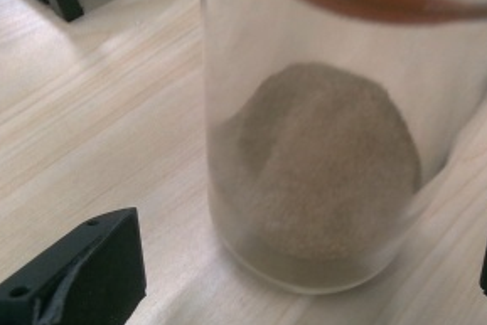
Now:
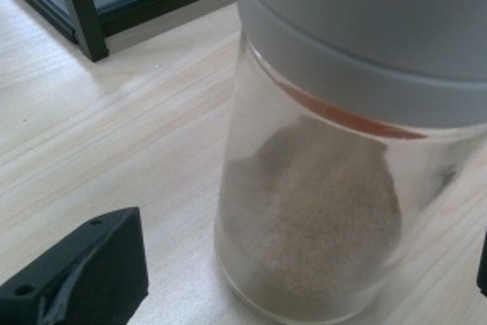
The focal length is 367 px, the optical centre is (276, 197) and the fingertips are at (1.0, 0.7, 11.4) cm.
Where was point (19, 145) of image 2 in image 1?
out of view
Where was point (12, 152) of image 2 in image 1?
out of view
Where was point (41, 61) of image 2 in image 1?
[10, 25]
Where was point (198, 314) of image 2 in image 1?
[198, 286]
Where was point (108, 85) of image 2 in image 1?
[85, 46]
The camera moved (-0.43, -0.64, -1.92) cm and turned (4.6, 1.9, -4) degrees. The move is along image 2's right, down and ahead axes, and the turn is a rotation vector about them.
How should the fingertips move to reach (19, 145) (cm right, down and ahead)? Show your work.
Same point in image 1: out of view, so can't triangulate
Depth ≈ 20.0 cm
Right of the camera ≈ -14.2 cm
Down from the camera ≈ -2.9 cm
From the fingertips = (right, down, depth) − fingertips = (-14.2, -2.9, 20.0) − (1.0, 0.7, 11.4) = (-15.2, -3.6, 8.6) cm
If I closed now, would that point be between the fingertips? no
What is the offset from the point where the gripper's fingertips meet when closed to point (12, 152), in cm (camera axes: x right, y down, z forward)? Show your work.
Same point in image 1: out of view, so can't triangulate
Depth ≈ 19.8 cm
Right of the camera ≈ -14.4 cm
Down from the camera ≈ -2.5 cm
From the fingertips = (right, down, depth) − fingertips = (-14.4, -2.5, 19.8) − (1.0, 0.7, 11.4) = (-15.4, -3.2, 8.4) cm
If I closed now, would that point be between the fingertips? no
